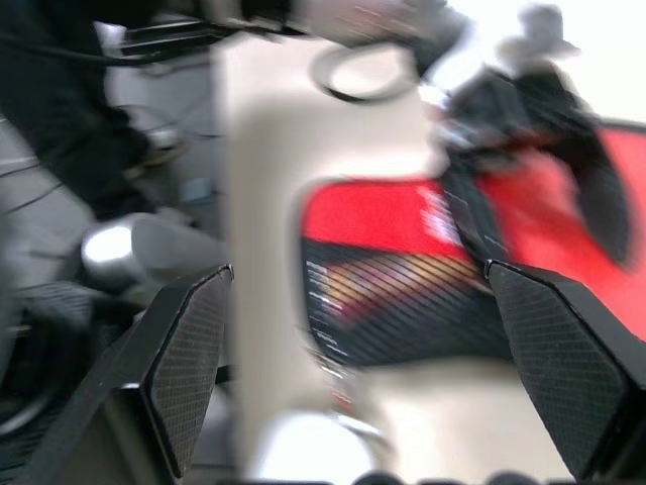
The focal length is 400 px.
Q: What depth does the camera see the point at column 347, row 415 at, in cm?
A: 20.1 centimetres
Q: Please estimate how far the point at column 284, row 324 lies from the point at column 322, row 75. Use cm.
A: 22.0 centimetres
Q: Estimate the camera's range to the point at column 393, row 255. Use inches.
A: 8.8 inches
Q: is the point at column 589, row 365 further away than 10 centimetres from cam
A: No
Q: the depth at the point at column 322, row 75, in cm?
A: 33.7 centimetres
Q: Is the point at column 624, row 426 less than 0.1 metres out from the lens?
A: Yes
